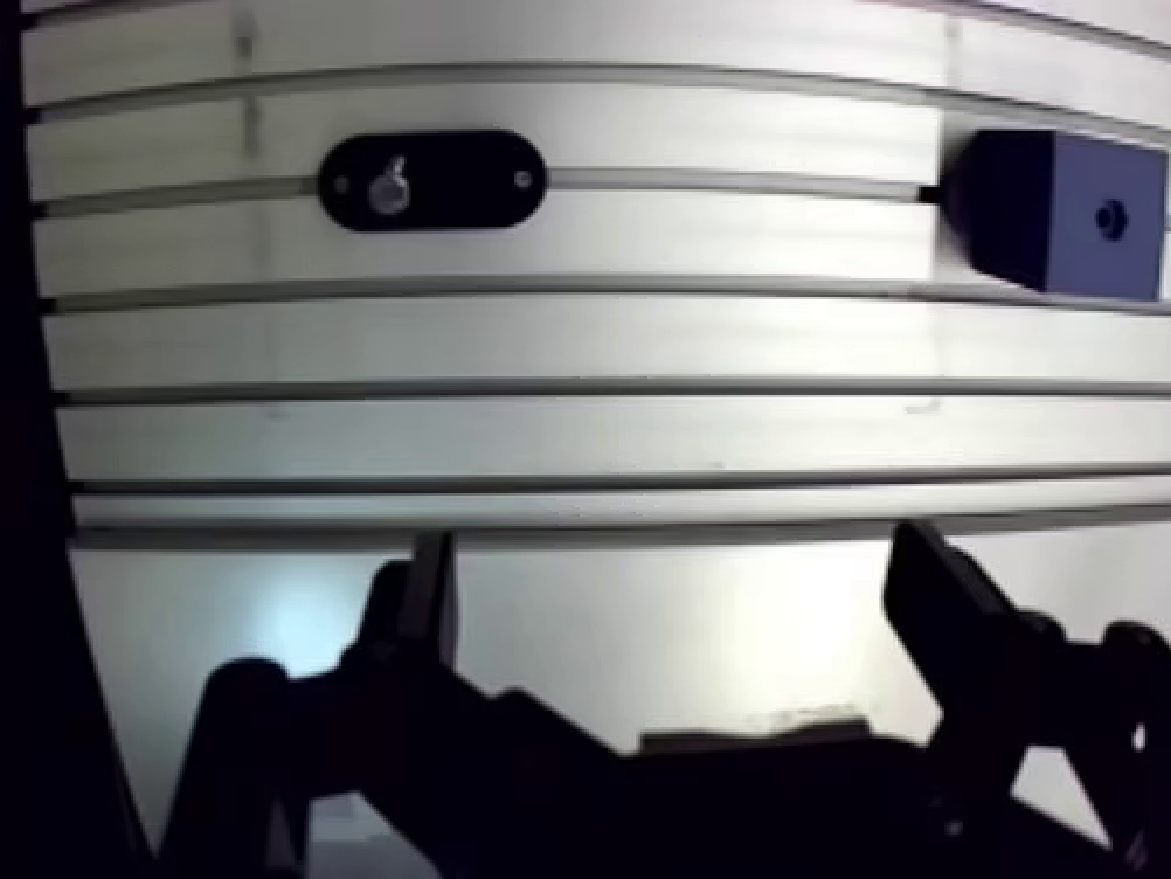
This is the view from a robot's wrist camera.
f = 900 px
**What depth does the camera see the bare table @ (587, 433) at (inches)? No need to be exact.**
17 inches

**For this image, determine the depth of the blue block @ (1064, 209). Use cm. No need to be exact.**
34 centimetres

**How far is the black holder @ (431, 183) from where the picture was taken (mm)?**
389 millimetres

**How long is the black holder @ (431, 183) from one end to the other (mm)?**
105 millimetres

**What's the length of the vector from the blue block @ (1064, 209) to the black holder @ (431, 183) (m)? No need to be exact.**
0.29 metres

